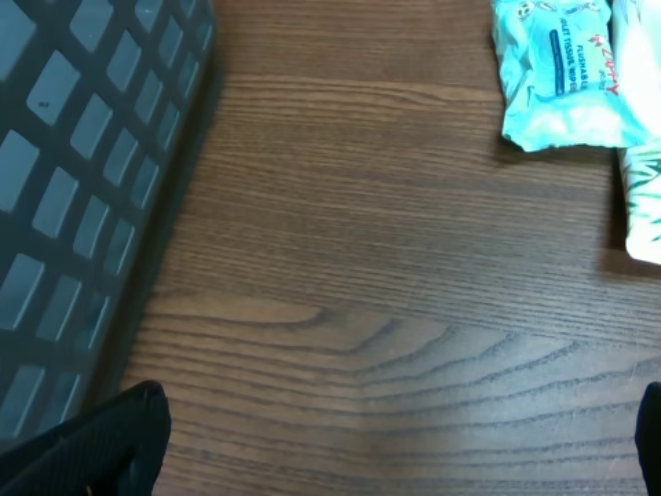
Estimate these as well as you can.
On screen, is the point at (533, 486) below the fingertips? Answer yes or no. Yes
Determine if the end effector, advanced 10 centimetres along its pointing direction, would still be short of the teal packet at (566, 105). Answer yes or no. Yes
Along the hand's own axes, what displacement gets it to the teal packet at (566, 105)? Right 9.4 centimetres, up 3.6 centimetres, forward 18.4 centimetres
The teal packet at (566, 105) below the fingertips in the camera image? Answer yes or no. No
